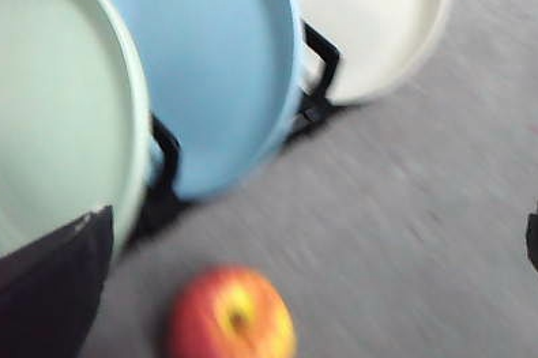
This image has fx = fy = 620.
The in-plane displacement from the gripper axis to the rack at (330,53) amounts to 0.5 centimeters right and 6.9 centimeters down.
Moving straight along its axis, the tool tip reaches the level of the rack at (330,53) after 36.7 centimeters.
